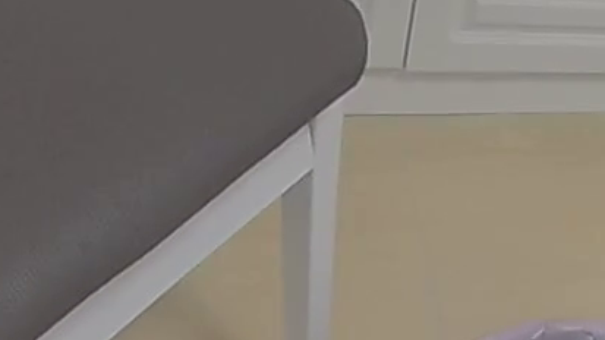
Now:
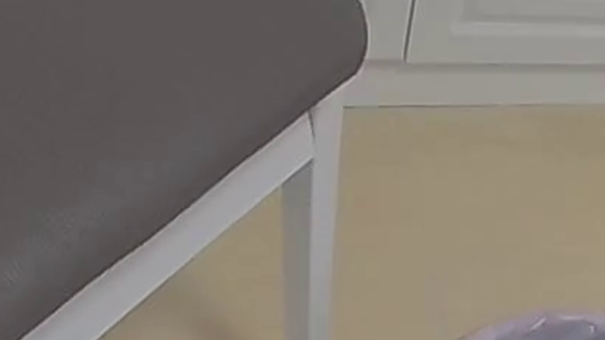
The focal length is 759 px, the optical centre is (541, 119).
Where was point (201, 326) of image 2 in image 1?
[201, 335]
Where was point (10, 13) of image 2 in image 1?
[13, 25]
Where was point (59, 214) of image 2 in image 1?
[62, 227]
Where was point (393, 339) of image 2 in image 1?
out of view
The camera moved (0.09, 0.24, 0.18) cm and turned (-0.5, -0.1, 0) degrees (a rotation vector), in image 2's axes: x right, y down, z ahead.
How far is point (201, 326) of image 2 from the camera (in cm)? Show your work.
Same point in image 1: (201, 335)
Lens distortion: too large to triangulate
Depth by eye ≈ 68.3 cm
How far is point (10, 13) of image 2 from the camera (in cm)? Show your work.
Same point in image 1: (13, 25)
Lens distortion: too large to triangulate
Depth by eye ≈ 30.4 cm
